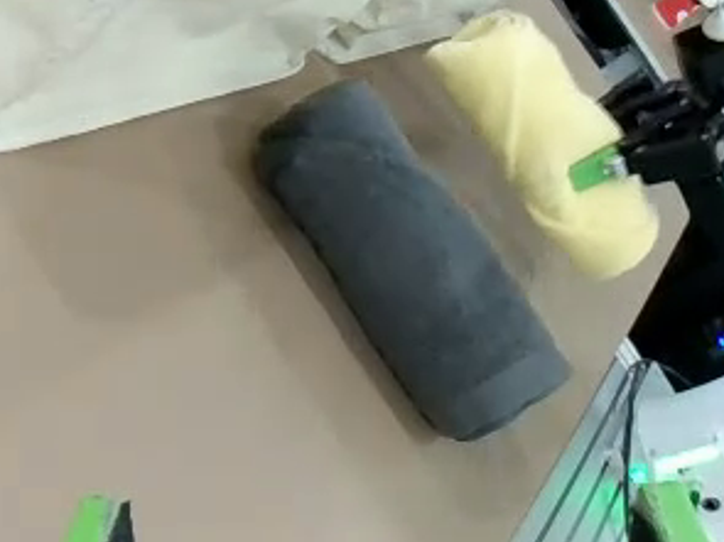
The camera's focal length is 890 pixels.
Want the yellow roll farther from the image centre? Push it from which side, right or left?
Options: left | right
Answer:
left
Is it true that the yellow roll is anywhere but the right half of the image?
Options: no | yes
Answer:
no
